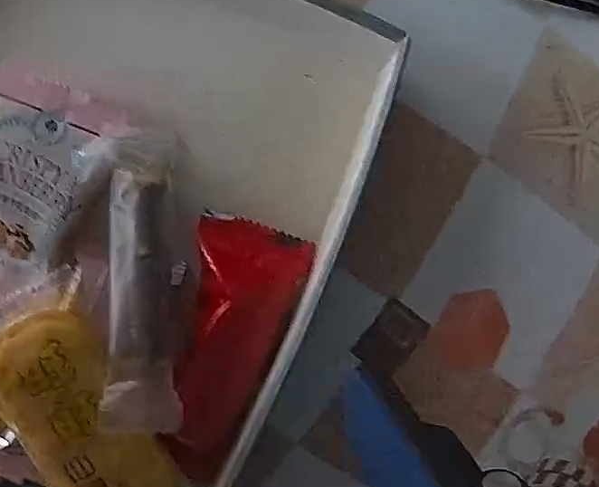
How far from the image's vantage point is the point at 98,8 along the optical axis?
21.1 cm

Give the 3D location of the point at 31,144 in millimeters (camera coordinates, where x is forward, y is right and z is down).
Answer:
(181, -95, -36)

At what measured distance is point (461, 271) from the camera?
23.0cm

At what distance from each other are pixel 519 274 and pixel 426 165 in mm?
63

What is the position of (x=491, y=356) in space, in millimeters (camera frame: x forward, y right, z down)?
(232, 86, 49)

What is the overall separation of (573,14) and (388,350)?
7.00 inches

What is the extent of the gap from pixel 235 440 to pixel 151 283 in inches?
2.79

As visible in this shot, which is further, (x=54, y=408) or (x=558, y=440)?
(x=558, y=440)

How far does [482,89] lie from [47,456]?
22.3 cm

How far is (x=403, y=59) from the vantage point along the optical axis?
0.192 metres

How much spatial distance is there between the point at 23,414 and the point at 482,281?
18.6 centimetres

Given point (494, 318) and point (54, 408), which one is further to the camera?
point (494, 318)

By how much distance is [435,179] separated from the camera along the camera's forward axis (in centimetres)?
22.8

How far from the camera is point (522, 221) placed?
0.230 metres

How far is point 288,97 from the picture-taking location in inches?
8.58

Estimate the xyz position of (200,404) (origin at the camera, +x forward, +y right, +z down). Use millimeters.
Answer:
(201, -35, 60)

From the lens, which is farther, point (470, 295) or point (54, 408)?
point (470, 295)

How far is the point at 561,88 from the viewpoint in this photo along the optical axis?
22.9cm

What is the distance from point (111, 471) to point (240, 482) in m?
0.071

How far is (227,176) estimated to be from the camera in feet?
0.715

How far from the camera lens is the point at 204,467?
0.205m
